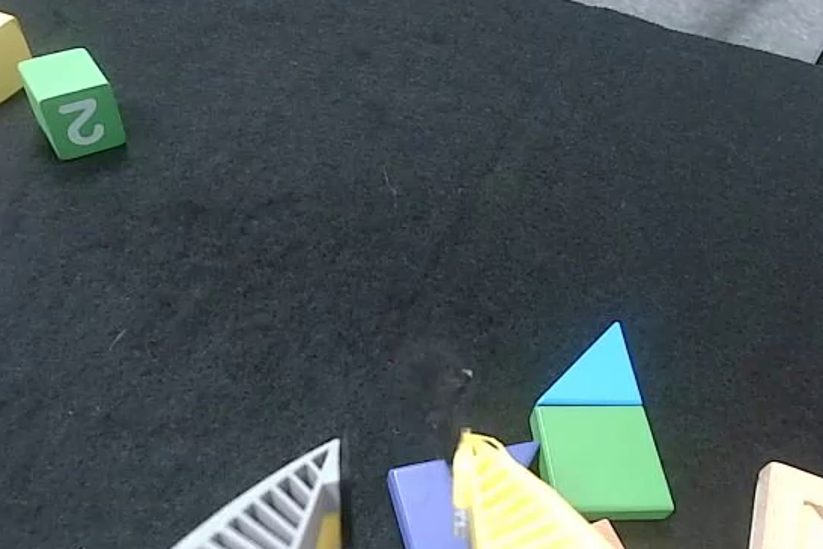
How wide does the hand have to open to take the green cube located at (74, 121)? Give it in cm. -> Around 2.9 cm, I'd say.
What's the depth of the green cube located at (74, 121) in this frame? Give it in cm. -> The camera is 26.2 cm from the green cube located at (74, 121).
